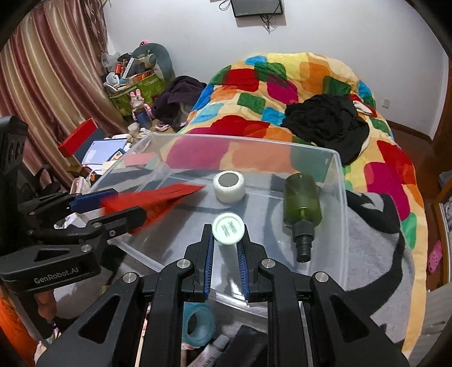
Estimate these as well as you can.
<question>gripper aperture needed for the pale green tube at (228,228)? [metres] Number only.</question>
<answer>0.020</answer>
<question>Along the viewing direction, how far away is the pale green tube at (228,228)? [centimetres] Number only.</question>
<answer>10.1</answer>
